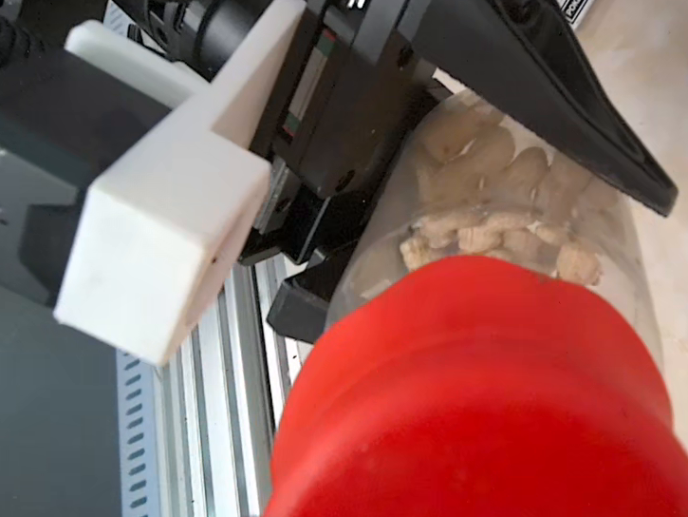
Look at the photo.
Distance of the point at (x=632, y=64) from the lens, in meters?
0.362 m.
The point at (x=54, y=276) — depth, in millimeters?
106 mm.
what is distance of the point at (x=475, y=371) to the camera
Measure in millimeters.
80 mm.
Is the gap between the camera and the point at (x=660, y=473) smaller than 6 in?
Yes.
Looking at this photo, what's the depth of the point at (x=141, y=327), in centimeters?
10.7 cm.
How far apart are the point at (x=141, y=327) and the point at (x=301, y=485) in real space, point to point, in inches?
1.4 in.
